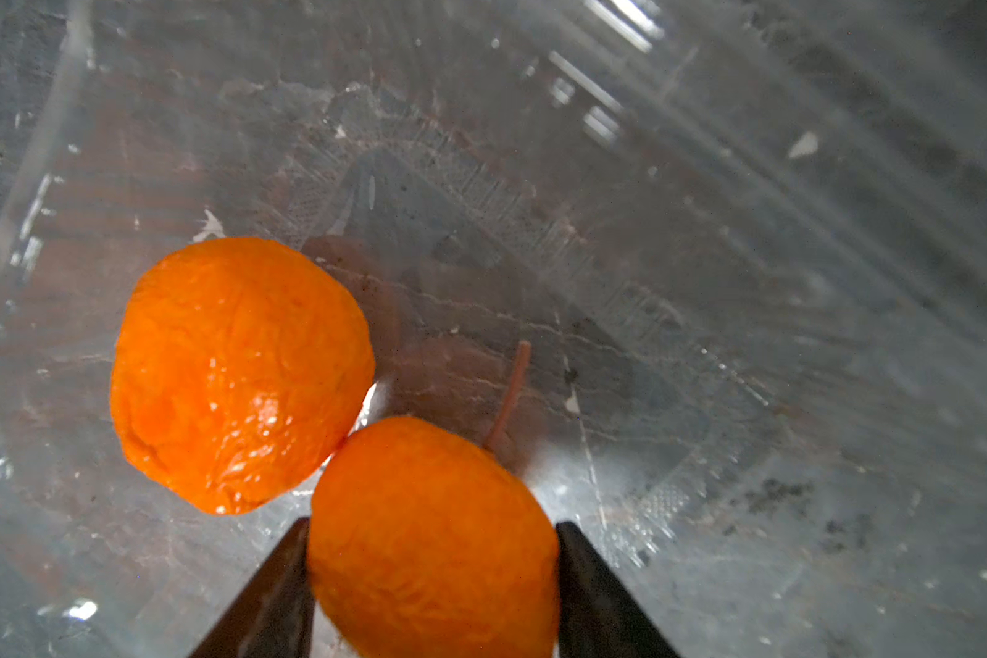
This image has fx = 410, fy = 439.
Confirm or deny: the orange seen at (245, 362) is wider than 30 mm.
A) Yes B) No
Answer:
A
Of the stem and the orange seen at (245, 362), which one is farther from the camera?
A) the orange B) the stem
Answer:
B
